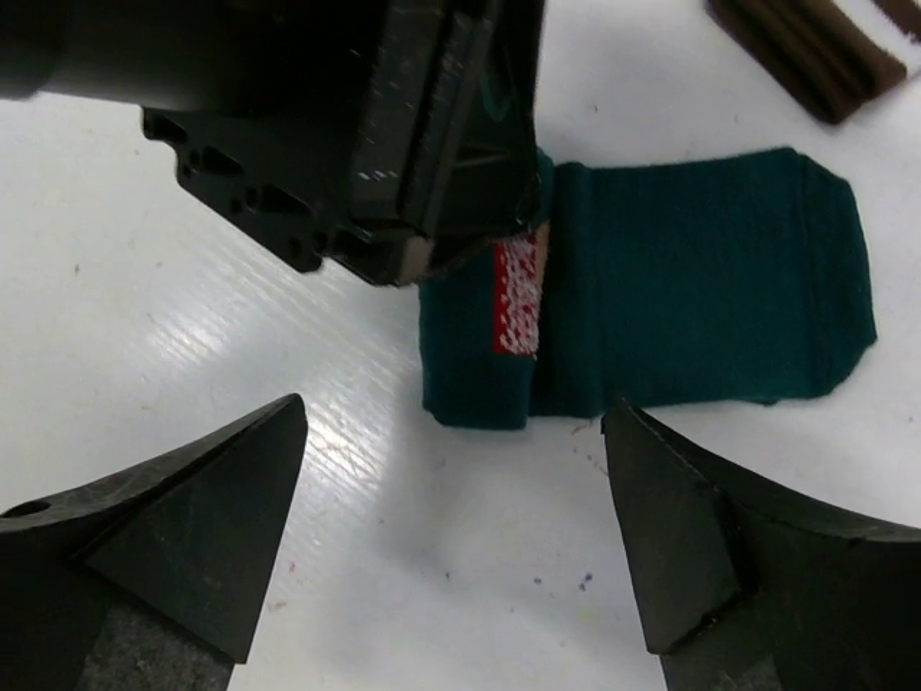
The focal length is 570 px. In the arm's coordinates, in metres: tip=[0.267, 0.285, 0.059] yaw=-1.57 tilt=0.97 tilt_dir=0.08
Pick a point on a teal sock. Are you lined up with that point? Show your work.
Teal sock: at (711, 279)
Spot straight below the gripper: (464, 410)
Error right in the picture ≈ 0.080 m
Error up in the picture ≈ 0.043 m
Picture right, in the arm's axes = (cos(yaw), sin(yaw)) = (cos(-1.57), sin(-1.57)) = (0.001, -1.000)
Picture up, in the arm's axes = (-sin(yaw), cos(yaw)) = (1.000, 0.001)
Move = error right · picture right + error up · picture up = 0.080 · (0.001, -1.000) + 0.043 · (1.000, 0.001) = (0.043, -0.080) m
Target = tip + move = (0.267, 0.285) + (0.043, -0.080) = (0.310, 0.205) m
Length of the move = √(0.043² + (-0.080)²) = 0.091 m
Lined up (within 0.02 m)? 0.091 ≥ 0.02, so no
